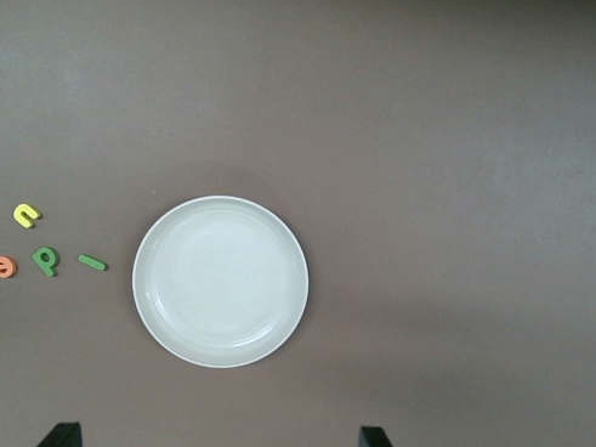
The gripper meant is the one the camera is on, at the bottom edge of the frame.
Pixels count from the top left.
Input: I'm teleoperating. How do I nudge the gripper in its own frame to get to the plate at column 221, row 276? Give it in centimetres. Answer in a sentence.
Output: Move the gripper 2.5 cm left, 0.2 cm up and 39.0 cm forward.
